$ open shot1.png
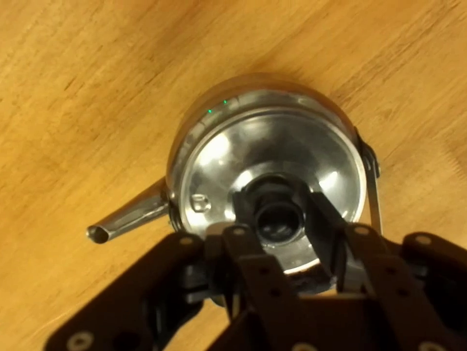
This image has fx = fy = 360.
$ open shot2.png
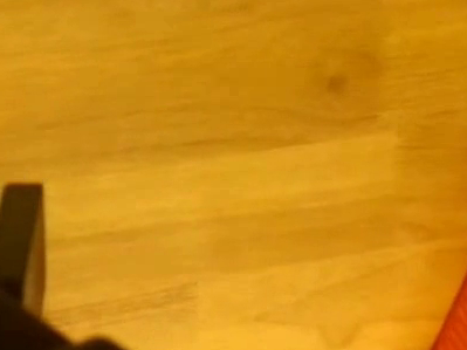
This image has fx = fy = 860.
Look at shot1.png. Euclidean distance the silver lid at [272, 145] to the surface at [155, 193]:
73mm
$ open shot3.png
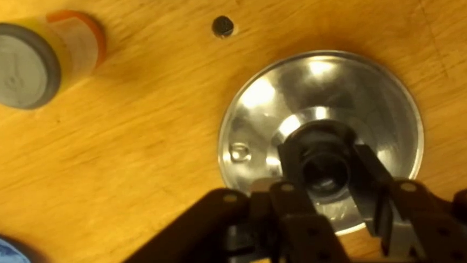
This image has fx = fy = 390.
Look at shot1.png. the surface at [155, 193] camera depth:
200mm
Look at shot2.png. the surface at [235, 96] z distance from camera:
419mm
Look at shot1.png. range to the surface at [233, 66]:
230mm
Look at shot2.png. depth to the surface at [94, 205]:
433mm
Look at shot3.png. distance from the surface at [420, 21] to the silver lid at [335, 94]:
47mm
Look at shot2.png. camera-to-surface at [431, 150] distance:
466mm
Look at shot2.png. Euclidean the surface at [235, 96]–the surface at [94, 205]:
91mm
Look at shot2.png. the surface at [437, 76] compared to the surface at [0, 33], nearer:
the surface at [0, 33]
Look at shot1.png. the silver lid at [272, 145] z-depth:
170mm
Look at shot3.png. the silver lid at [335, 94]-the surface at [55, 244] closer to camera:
the silver lid at [335, 94]
